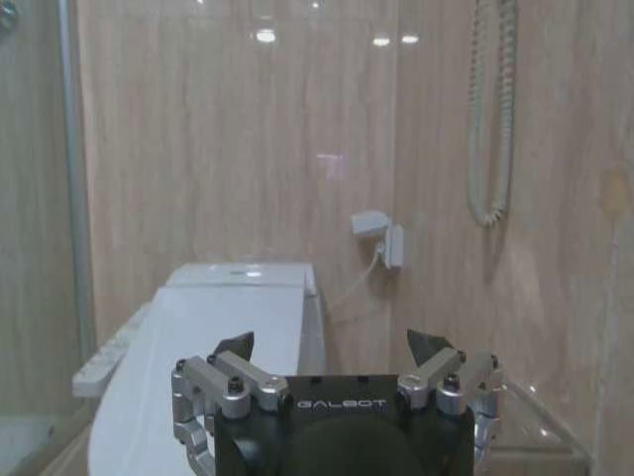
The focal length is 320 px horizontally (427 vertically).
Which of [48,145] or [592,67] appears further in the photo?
[48,145]

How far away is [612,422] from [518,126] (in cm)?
29.5

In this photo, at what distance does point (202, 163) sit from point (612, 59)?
3.556ft

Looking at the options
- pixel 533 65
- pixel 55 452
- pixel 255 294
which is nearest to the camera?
pixel 533 65

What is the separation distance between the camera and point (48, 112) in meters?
1.059

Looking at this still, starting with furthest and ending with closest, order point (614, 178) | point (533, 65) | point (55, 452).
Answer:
point (55, 452)
point (533, 65)
point (614, 178)

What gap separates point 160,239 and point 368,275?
744 millimetres

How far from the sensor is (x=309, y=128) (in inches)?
43.26

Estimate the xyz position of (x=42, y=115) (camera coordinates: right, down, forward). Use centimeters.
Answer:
(-91.2, -32.1, 104.5)

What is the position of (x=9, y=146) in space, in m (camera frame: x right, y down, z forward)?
(-0.914, -0.221, 0.940)

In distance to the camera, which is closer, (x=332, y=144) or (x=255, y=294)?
(x=255, y=294)

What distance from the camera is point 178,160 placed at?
1.132 m

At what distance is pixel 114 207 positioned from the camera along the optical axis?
1.134 m

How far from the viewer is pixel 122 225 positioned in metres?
1.137

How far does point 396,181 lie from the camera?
3.603 ft

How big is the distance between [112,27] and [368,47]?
0.874 m

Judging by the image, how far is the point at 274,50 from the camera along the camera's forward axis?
108.9cm

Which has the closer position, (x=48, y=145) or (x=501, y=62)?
(x=501, y=62)

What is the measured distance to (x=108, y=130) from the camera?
112.0 cm

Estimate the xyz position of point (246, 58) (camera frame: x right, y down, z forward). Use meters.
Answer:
(-0.254, -0.482, 1.097)

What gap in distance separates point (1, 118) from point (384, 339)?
1282 mm

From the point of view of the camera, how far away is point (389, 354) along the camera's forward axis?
3.767ft

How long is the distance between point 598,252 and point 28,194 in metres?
1.379
